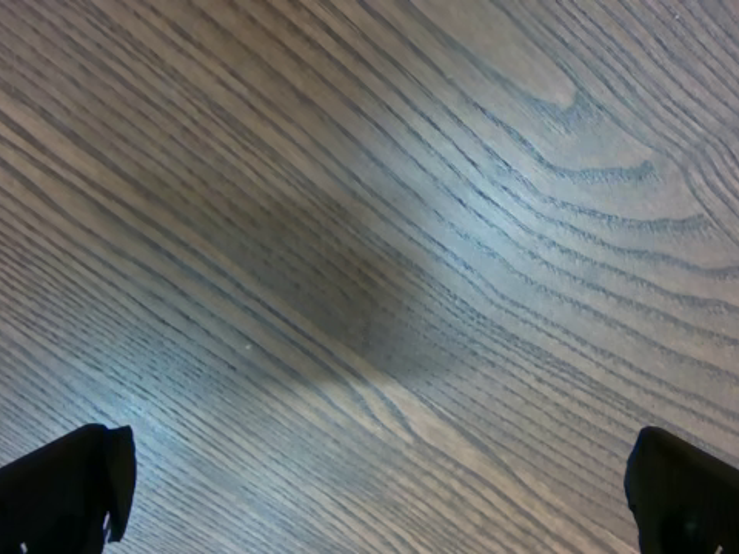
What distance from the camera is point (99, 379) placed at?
0.605ft

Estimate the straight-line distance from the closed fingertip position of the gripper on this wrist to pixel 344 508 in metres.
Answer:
0.126

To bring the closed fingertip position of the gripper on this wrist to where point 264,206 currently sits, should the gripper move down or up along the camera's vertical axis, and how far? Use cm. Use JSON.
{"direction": "up", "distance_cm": 5.9}

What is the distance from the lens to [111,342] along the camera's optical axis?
18.2 centimetres

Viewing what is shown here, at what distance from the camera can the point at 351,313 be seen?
0.187 meters

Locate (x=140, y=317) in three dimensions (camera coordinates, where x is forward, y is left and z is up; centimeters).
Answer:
(18.1, 8.4, -1.5)

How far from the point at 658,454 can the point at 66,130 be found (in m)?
0.188

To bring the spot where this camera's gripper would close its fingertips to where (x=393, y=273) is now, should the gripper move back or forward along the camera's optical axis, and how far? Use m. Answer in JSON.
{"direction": "forward", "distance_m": 0.090}

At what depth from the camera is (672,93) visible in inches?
7.03

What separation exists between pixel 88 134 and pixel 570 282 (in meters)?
0.180

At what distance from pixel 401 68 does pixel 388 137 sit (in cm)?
2.3

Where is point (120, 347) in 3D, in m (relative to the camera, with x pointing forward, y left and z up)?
(0.182, 0.092, -0.026)

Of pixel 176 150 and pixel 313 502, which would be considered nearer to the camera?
pixel 176 150

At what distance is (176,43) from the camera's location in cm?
16.3

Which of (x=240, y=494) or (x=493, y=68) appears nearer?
(x=493, y=68)

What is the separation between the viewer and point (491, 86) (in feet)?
0.569

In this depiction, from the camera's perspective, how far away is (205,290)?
181mm

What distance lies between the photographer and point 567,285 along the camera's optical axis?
192 millimetres

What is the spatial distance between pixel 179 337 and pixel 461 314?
4.16 inches

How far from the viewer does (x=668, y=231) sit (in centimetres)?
19.0

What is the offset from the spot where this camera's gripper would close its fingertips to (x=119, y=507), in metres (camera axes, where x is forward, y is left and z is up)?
(0.005, 0.049, -0.013)

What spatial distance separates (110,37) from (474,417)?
7.46 inches

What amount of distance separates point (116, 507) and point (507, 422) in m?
0.149

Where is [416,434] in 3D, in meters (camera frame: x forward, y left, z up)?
(0.200, -0.019, -0.063)

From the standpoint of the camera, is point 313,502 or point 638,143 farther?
point 313,502
